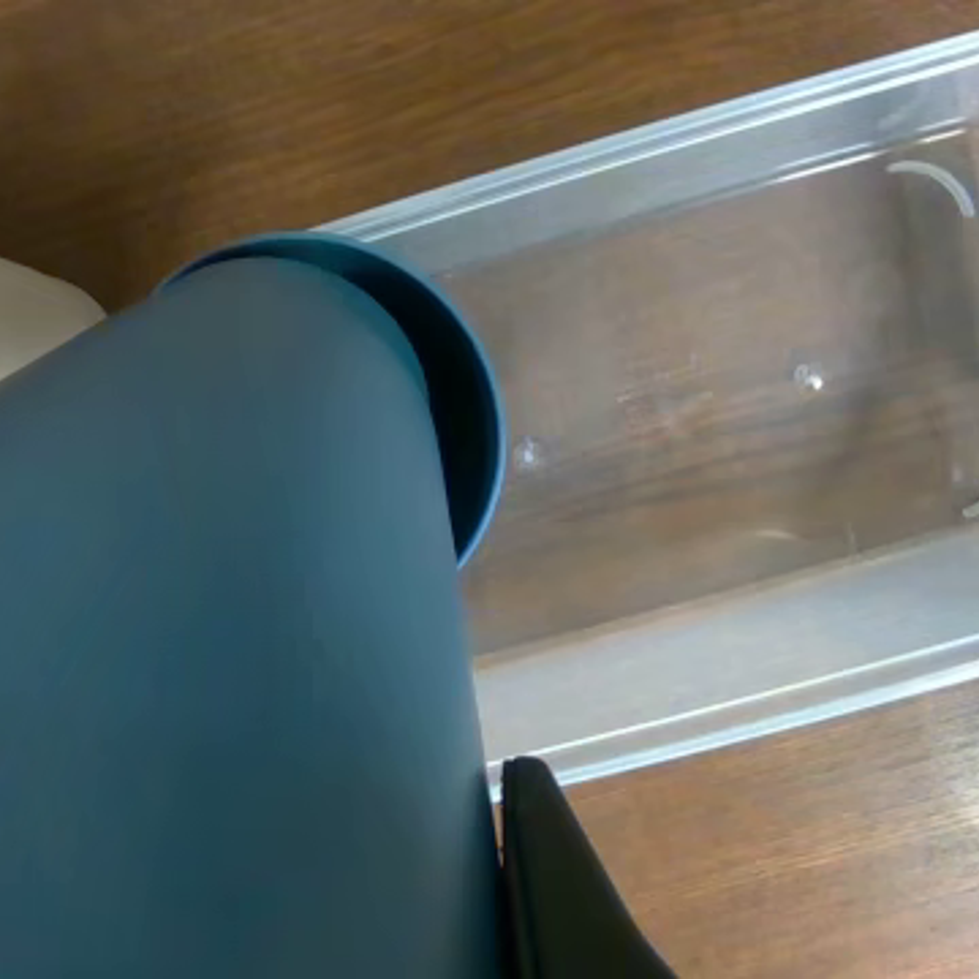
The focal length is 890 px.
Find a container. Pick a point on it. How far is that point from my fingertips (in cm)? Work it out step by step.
Where the fingertips would meet: pixel (488, 803), depth ≈ 9.5 cm
Container: pixel (879, 330), depth ≈ 35.7 cm
Forward = object depth - fingertip depth = 35.7 - 9.5 = 26.2 cm
Right of the fingertips ≈ 15.6 cm
Down from the fingertips ≈ -9.9 cm
Total distance = sqrt(forward^2 + right^2 + down^2) = sqrt(26.2^2 + 15.6^2 + (-9.9)^2) = 32.1 cm
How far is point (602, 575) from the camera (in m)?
0.37
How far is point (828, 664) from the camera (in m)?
0.29
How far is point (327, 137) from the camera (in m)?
0.35
